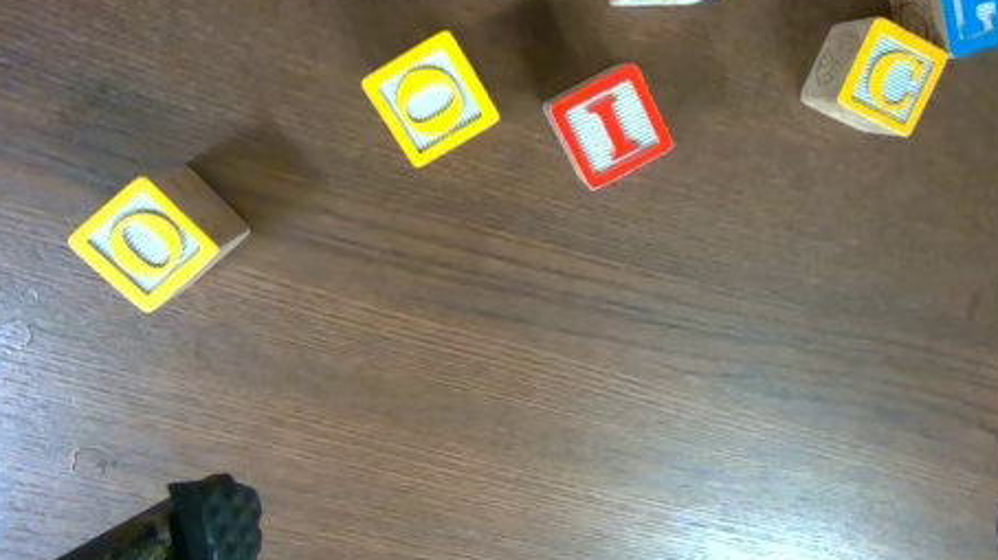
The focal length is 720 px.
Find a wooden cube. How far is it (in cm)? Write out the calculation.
Pixel: (163, 229)
Edges: (110, 283), (207, 187)
Apparent size = √((207 − 110)² + (283 − 187)²) = 136 px
Actual size ≈ 3.9 cm
Depth = focal length × actual size / apparent size = 720 × 3.9 / 136 = 20.6 cm
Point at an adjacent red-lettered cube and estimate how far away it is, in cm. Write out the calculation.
Pixel: (603, 117)
Edges: (587, 81), (635, 170)
Apparent size = √((635 − 587)² + (170 − 81)²) = 101 px
Actual size ≈ 3.1 cm
Depth = focal length × actual size / apparent size = 720 × 3.1 / 101 = 22.1 cm
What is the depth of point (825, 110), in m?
0.258
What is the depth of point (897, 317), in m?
0.286
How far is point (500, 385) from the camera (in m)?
0.267
